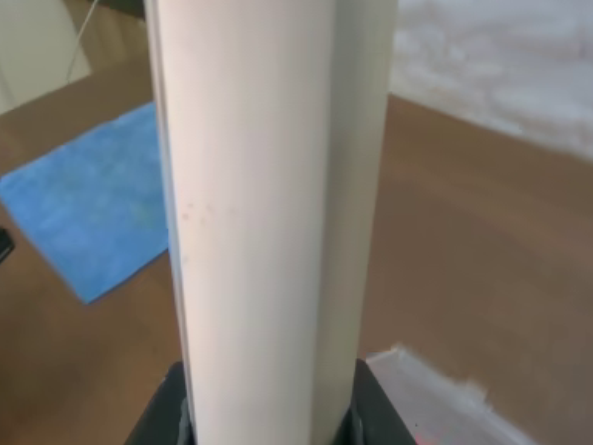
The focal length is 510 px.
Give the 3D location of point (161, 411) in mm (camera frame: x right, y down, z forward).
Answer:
(-21, 30, 79)

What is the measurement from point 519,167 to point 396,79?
0.222 meters

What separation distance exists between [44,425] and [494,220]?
0.450m

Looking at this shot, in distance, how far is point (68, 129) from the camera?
2.443 feet

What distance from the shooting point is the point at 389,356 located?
1.355 feet

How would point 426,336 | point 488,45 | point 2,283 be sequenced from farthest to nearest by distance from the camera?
1. point 488,45
2. point 2,283
3. point 426,336

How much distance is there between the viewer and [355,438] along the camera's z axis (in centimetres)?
7.5

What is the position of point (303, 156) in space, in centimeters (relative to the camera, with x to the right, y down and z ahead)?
(0.1, -0.7, 5.4)

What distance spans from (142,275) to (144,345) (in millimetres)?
86

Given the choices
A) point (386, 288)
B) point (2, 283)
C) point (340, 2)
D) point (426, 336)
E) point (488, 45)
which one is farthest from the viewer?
point (488, 45)

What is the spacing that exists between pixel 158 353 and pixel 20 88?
1532 mm

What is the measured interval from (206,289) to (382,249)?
452 mm

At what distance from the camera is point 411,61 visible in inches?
26.56

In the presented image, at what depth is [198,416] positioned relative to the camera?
72mm

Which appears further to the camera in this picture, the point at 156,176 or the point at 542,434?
the point at 156,176

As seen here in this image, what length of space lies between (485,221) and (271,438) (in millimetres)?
487

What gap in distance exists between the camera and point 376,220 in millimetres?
533

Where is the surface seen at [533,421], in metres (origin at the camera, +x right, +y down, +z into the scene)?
(0.165, 0.139, 0.366)

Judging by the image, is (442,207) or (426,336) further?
(442,207)

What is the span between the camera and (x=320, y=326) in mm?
64

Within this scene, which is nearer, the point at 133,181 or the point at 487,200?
the point at 487,200

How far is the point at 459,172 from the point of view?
578 mm

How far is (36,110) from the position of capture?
2.644 ft
